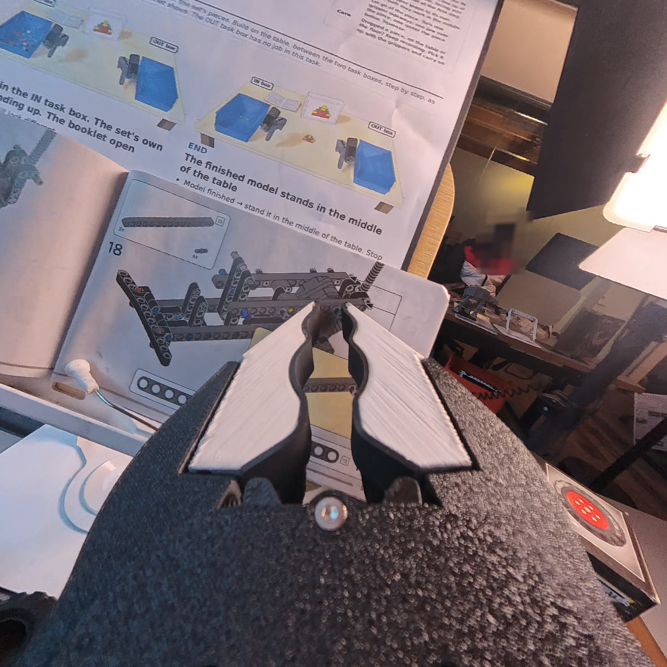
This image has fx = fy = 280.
(1) the camera and point (129, 332) more than 27 cm apart?
Solution: no
(2) Distance of point (388, 416) from the lens? No need to be exact.
Solution: 8 cm
(3) Is point (162, 464) farther from the camera than point (163, 65)?
Solution: no
(4) Give me the depth of point (594, 31). No need to be exact.
Solution: 18 cm
(5) Point (394, 59) or point (125, 510), farther from camera?
Solution: point (394, 59)
(6) need distance point (163, 65) to point (394, 59)
No need to be exact.
Solution: 13 cm
